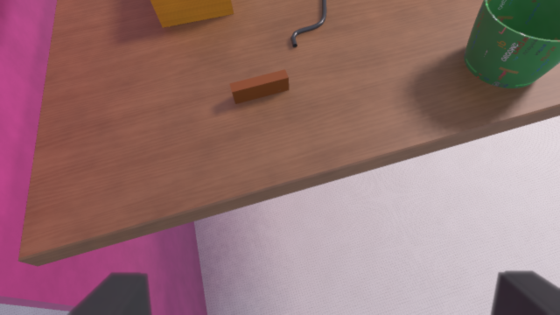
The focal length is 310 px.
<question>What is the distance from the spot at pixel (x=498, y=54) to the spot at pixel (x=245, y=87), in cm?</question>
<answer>27.8 cm</answer>
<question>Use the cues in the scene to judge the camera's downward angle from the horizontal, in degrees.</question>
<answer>60°</answer>
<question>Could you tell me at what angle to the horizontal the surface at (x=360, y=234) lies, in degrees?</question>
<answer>0°</answer>
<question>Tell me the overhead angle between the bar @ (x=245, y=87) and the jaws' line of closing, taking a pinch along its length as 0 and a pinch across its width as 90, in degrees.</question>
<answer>16°</answer>
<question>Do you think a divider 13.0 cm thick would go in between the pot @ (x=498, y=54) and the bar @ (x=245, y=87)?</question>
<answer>yes</answer>
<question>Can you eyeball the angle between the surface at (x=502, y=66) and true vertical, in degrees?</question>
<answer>9°</answer>
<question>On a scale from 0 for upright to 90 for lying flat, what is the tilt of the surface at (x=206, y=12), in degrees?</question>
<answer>0°</answer>
